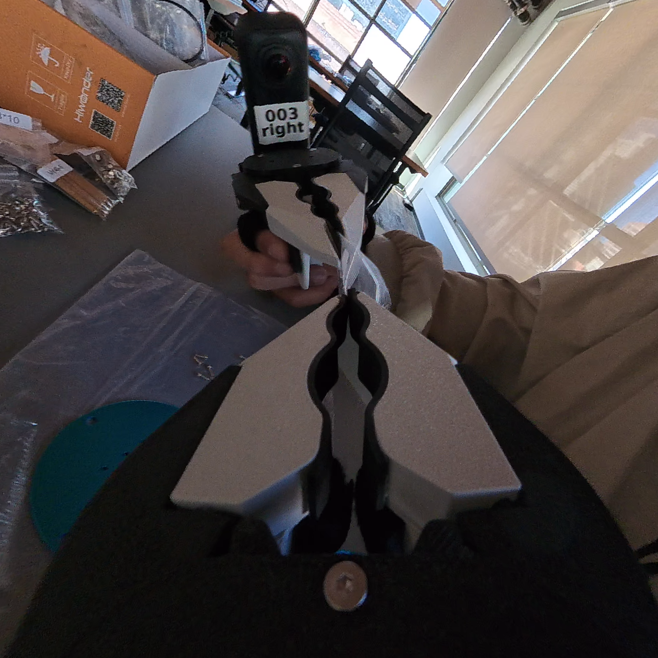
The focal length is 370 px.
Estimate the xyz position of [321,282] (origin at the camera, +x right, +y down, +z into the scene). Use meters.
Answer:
(-0.004, -0.037, 0.298)

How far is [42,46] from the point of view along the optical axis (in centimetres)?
27.7

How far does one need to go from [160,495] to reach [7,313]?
18.6cm

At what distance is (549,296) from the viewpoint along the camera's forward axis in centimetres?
38.4

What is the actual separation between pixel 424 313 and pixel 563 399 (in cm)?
15.6

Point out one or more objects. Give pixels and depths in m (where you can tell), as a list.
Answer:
- orange box (10,43): 0.276 m
- small clear plastic bag (358,269)
- plastic sheet (105,342): 0.213 m
- teal plate (71,461): 0.164 m

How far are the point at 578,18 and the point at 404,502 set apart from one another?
5625 millimetres

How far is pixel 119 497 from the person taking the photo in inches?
2.64

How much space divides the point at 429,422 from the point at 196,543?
48mm

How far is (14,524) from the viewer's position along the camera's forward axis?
0.142m

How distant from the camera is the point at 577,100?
117.32 inches

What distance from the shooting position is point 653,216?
1.828 meters

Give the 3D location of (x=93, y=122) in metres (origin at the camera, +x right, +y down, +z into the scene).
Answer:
(-0.184, -0.163, 0.307)

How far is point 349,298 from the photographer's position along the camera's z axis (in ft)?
0.427

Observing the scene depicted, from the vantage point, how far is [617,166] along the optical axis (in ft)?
7.314
